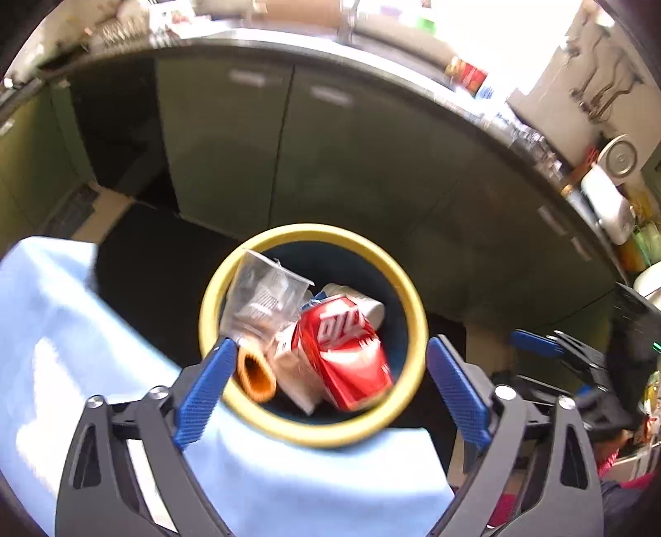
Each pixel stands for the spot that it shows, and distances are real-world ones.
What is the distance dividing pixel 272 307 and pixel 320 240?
3.85 inches

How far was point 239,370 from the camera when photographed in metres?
0.223

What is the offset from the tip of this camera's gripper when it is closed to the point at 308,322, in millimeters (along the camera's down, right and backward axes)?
(16, -19, -126)

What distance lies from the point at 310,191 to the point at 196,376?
63.7cm

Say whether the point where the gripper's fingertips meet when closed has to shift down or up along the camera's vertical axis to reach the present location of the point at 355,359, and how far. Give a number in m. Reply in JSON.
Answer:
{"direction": "down", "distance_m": 0.051}

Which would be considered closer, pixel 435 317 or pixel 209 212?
pixel 209 212

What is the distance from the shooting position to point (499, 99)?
1.718ft

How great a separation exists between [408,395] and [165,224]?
1102mm

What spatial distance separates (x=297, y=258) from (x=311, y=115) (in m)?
0.359

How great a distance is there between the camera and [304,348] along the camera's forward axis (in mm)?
260

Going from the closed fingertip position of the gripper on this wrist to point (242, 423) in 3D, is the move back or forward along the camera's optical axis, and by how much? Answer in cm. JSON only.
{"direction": "forward", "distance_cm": 2.6}

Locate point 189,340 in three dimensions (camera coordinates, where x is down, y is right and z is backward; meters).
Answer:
(0.230, -0.468, -0.753)

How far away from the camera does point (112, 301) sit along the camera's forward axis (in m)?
0.719

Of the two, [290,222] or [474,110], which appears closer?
[474,110]

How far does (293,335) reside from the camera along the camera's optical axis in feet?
0.908

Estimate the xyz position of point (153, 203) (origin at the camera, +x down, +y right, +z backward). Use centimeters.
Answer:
(-30.4, -76.0, -89.4)

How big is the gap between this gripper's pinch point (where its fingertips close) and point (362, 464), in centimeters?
13.6

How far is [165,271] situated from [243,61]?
780 mm

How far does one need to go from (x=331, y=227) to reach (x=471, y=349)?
109.1 centimetres

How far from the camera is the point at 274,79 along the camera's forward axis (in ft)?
1.338

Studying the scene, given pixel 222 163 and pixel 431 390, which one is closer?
pixel 222 163

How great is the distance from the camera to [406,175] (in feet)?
1.782

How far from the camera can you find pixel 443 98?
390 mm

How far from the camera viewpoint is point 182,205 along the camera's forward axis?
864 millimetres

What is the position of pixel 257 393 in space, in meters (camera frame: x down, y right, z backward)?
(0.118, -0.068, -0.221)

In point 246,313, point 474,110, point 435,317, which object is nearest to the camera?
point 246,313

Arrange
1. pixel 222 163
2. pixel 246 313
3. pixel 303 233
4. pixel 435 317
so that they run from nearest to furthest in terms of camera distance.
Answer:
pixel 246 313
pixel 303 233
pixel 222 163
pixel 435 317
